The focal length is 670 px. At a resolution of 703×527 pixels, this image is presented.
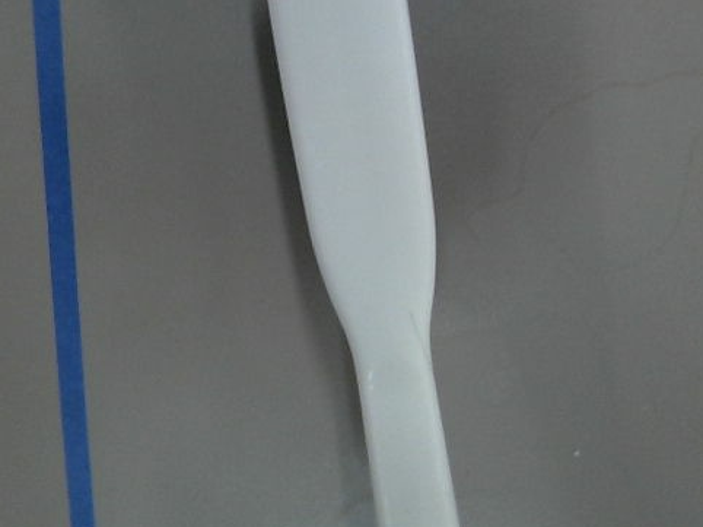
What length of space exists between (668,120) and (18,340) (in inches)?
10.28

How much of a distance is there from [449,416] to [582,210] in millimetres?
95

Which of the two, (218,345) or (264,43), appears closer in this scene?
(264,43)

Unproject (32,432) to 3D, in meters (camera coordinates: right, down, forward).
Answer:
(-0.128, 0.068, 0.269)

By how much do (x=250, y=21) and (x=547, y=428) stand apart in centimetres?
19.4

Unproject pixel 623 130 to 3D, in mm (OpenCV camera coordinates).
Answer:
(100, -49, 252)

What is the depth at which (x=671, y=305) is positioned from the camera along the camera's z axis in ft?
0.874

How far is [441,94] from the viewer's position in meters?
0.247

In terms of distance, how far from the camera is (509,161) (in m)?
0.253

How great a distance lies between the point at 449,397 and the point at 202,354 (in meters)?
0.099

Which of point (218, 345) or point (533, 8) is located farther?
point (218, 345)

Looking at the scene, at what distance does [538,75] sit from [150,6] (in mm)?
143

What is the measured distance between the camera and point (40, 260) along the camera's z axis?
0.836 ft

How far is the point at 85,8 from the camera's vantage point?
23.6 cm

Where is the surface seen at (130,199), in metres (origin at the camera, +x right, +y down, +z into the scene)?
(-0.084, -0.024, 0.251)

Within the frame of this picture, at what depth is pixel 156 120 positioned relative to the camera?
0.245m

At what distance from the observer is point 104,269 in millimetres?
256

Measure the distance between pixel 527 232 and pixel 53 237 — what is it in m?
0.181

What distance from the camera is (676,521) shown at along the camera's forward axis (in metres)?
0.285

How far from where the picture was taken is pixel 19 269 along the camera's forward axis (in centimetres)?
25.5
